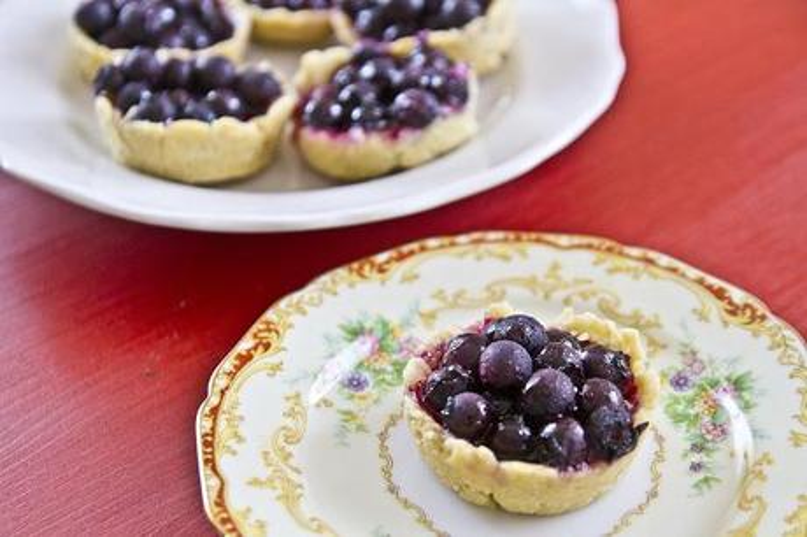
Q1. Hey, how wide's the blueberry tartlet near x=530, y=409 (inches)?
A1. Approximately 2.7 in.

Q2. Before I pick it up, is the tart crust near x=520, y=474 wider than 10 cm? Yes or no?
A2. No.

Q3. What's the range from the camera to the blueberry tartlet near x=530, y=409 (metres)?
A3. Approximately 0.500 m.

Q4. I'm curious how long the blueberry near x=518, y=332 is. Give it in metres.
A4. Approximately 0.017 m.

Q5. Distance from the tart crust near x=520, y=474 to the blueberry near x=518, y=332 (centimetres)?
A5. Approximately 4.7 cm.

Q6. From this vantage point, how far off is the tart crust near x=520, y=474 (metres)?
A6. Approximately 0.492 m.

